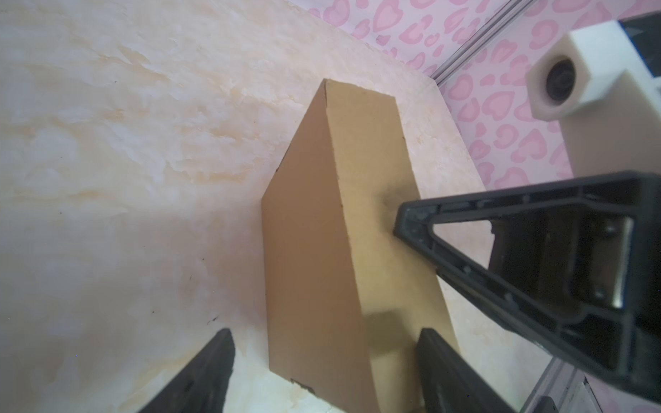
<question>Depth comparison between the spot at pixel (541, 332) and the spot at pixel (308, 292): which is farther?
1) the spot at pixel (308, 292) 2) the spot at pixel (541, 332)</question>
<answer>1</answer>
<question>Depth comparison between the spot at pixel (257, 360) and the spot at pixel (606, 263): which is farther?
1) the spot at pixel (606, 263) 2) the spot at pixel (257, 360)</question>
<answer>2</answer>
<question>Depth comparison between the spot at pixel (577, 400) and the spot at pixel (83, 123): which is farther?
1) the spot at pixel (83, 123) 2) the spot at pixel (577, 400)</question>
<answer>2</answer>
